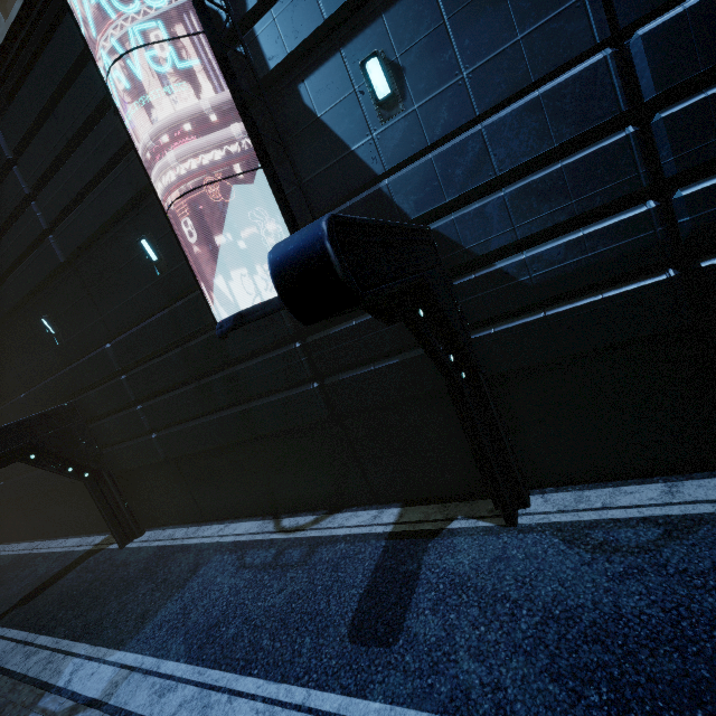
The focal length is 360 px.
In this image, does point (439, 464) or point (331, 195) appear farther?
point (439, 464)

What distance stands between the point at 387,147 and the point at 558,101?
7.88 feet

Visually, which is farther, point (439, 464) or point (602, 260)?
point (439, 464)

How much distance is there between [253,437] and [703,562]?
26.8 feet

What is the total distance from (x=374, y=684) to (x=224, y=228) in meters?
7.91

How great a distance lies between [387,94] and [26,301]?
12.3 metres

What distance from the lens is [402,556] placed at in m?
6.16

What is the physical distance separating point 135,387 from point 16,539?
1568 cm

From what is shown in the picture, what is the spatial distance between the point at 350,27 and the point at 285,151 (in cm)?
200

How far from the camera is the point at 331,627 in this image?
5336mm

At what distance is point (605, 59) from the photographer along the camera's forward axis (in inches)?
170

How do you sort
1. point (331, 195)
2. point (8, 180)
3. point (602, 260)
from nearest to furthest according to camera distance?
point (602, 260)
point (331, 195)
point (8, 180)

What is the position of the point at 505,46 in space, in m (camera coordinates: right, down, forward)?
(1.98, -4.19, 4.81)

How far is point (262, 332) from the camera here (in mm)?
7594

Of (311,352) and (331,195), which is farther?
(311,352)

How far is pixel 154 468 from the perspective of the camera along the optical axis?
11.1 meters

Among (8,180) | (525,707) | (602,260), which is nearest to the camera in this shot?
(525,707)

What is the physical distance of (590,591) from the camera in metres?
4.33

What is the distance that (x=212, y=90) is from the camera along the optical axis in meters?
6.44

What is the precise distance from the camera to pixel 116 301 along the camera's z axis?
31.1 feet

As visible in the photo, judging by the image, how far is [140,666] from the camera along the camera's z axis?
6145 millimetres

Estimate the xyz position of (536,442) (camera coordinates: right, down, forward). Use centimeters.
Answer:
(308, 146, 618)

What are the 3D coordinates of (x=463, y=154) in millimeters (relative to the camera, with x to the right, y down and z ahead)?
(1531, -2940, 5184)
